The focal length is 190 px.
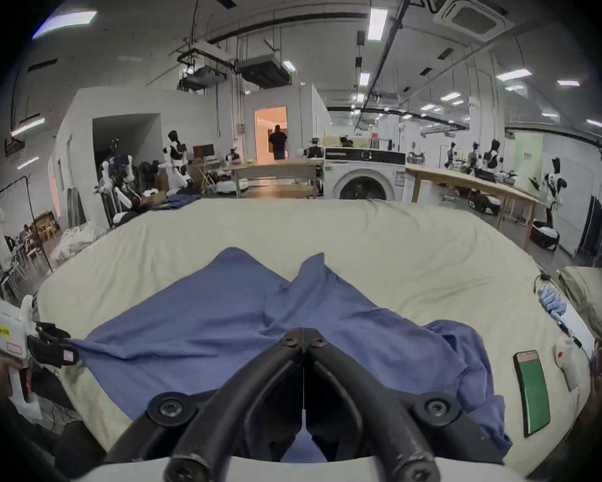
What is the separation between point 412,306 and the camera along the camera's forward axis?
29.1cm

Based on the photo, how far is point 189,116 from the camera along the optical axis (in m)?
4.168

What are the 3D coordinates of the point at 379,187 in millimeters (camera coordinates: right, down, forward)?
(565, -388, 1273)

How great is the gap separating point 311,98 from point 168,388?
673.8 cm

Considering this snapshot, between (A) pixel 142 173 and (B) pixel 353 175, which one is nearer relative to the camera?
(B) pixel 353 175

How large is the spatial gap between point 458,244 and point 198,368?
28.69 inches

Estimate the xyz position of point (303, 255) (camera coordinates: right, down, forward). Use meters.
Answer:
(0.006, 0.034, 0.464)

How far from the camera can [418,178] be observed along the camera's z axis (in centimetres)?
117.4

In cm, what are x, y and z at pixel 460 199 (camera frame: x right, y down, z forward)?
(376.4, -99.7, 342.5)

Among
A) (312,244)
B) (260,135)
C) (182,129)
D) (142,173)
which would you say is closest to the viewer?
(312,244)

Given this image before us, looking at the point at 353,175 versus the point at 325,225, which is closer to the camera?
the point at 325,225

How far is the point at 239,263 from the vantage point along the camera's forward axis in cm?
41.3

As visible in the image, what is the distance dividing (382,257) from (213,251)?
17.35 inches

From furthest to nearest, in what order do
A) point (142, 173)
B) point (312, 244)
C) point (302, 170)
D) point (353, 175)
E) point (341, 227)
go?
point (142, 173) → point (302, 170) → point (353, 175) → point (341, 227) → point (312, 244)

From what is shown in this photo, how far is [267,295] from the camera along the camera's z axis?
326 millimetres

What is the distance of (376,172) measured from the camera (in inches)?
47.63

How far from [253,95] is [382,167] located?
6277 millimetres

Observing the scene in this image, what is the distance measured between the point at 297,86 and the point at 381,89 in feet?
13.145

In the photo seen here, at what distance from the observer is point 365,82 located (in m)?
4.999

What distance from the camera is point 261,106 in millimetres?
5284

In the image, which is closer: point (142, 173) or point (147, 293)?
point (147, 293)

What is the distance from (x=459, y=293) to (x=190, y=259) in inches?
25.42

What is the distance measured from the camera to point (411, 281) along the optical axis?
0.351 metres
